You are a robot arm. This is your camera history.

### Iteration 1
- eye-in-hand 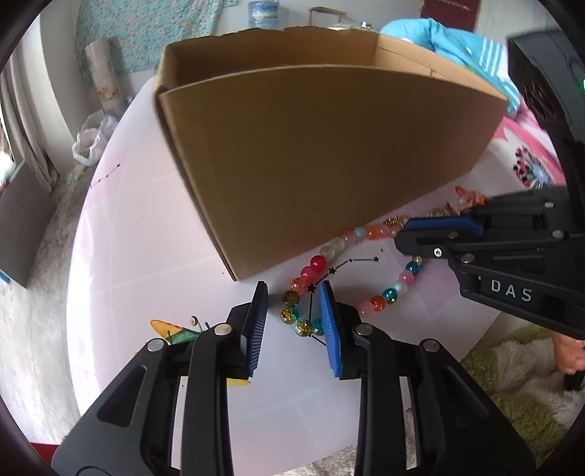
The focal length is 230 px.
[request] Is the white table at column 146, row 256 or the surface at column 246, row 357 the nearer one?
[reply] the surface at column 246, row 357

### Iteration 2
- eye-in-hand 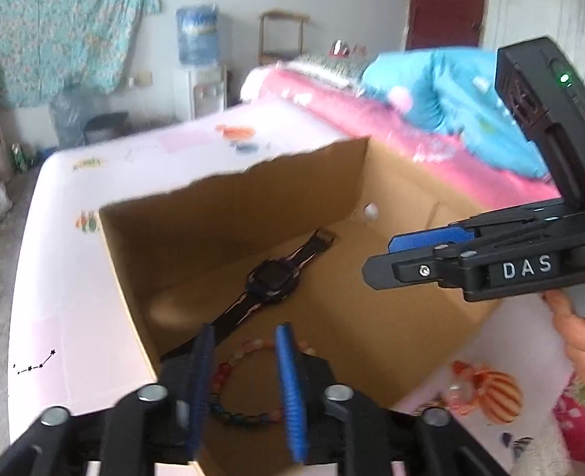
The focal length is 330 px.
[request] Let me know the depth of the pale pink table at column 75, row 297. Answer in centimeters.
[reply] 27.9 centimeters
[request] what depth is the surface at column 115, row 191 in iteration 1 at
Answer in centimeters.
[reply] 16.8 centimeters

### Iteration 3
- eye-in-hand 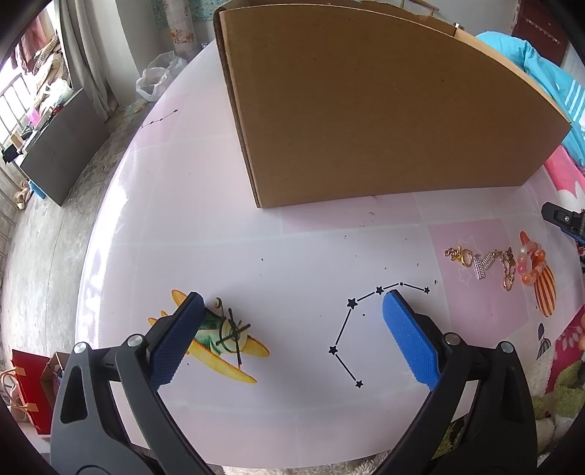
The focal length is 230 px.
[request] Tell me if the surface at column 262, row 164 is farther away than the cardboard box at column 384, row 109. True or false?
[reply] true
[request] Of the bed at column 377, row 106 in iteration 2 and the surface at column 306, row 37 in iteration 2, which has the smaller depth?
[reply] the bed at column 377, row 106 in iteration 2
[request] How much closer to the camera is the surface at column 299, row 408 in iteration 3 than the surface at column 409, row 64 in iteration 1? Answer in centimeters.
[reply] 12.2 centimeters

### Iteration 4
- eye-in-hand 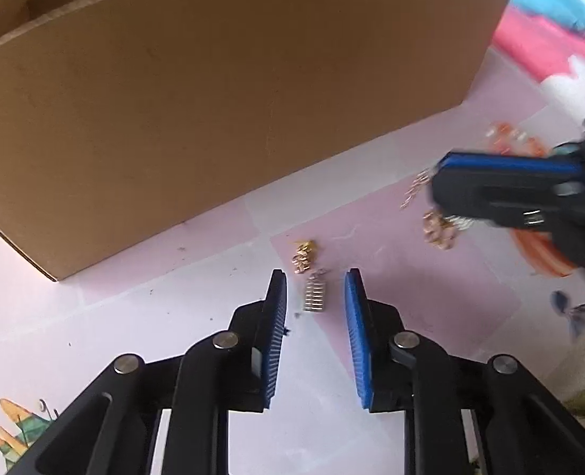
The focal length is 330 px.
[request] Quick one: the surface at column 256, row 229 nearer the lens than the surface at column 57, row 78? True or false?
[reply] false

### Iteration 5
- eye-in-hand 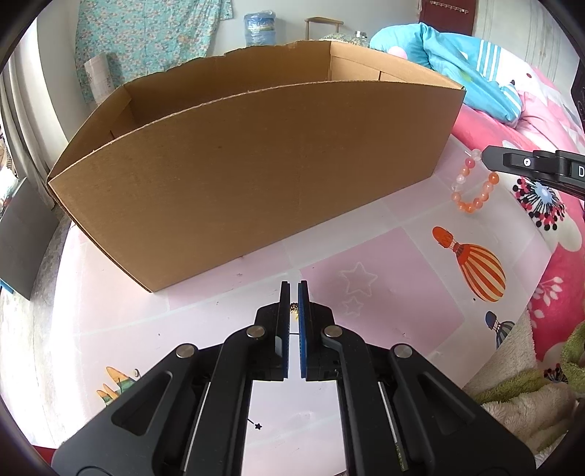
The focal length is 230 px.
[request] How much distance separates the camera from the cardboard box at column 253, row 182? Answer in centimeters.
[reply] 11.2 centimeters
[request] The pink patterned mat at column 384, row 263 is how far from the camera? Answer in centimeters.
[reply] 15.8 centimeters
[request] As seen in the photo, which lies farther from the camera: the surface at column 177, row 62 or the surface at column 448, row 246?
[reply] the surface at column 177, row 62
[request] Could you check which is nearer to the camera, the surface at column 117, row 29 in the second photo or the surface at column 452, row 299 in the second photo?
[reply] the surface at column 452, row 299 in the second photo
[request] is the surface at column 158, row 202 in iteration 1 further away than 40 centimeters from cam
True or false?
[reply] false
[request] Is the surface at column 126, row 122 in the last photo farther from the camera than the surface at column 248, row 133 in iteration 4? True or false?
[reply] true
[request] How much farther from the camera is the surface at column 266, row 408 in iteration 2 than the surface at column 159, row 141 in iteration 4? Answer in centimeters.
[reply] 11.6 centimeters
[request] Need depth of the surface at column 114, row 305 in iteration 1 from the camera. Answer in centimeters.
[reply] 11.0 centimeters
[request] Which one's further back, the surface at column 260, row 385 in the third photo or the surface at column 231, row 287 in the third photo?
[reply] the surface at column 231, row 287 in the third photo
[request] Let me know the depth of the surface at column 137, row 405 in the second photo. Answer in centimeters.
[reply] 6.6 centimeters
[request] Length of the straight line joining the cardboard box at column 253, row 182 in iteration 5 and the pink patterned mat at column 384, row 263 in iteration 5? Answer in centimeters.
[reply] 11.1 centimeters
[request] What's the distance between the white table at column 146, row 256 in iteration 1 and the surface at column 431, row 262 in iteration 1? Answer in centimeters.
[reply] 19.9 centimeters
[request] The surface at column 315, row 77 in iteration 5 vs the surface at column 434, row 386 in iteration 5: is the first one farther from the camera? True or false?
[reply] true
